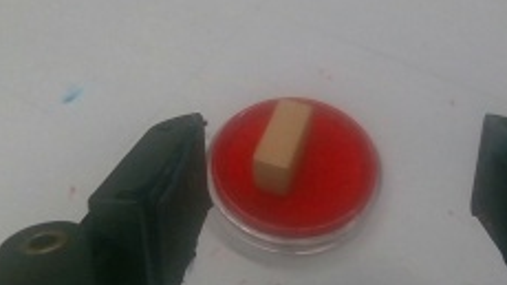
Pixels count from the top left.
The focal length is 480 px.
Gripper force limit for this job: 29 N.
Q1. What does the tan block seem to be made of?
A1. It seems to be made of wood.

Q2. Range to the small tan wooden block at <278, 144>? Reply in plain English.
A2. 0.194 meters or so.

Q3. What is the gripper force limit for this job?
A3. 29 N

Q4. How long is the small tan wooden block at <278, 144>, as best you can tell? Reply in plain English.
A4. It's about 0.041 meters long.

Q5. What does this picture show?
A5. A tan rectangular block rests on a round red object with a clear rim, on a whitish surface between two dark gripper fingers.

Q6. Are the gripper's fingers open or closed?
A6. The gripper's fingers are open.

